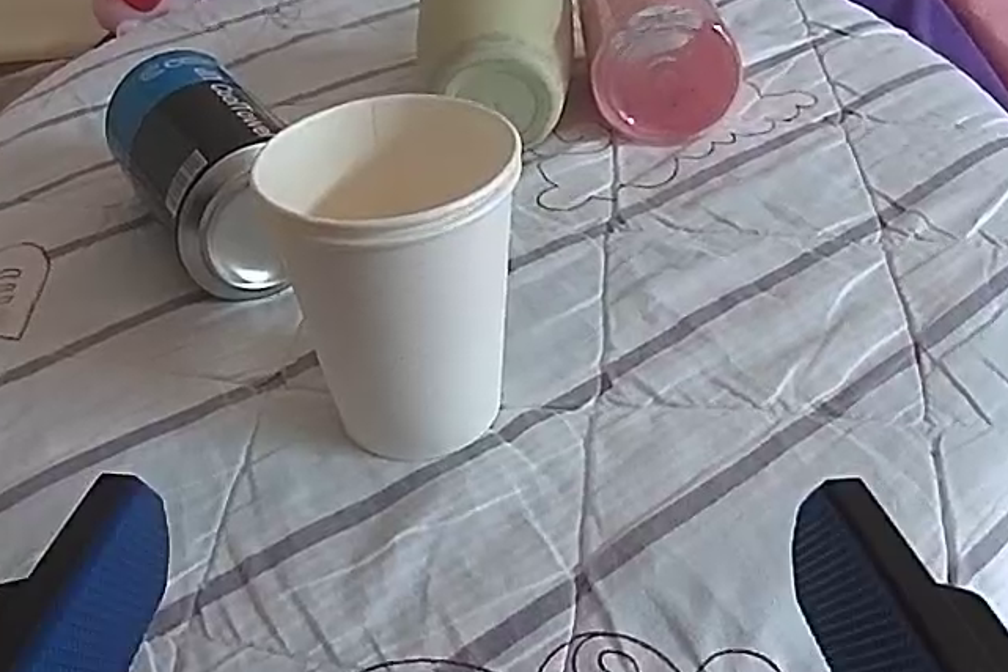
Operator: If the aim is to nudge the blue-black can located at column 183, row 123 so it ends up nearer the white paper cup located at column 428, row 301, should the gripper contact the blue-black can located at column 183, row 123 on its left or right side from the camera's perspective? Return JSON.
Robot: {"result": "left"}
Operator: Would light from a torch held at the white paper cup located at column 428, row 301 have to travel right or left across the picture to reach the blue-black can located at column 183, row 123? Return JSON.
Robot: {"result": "left"}
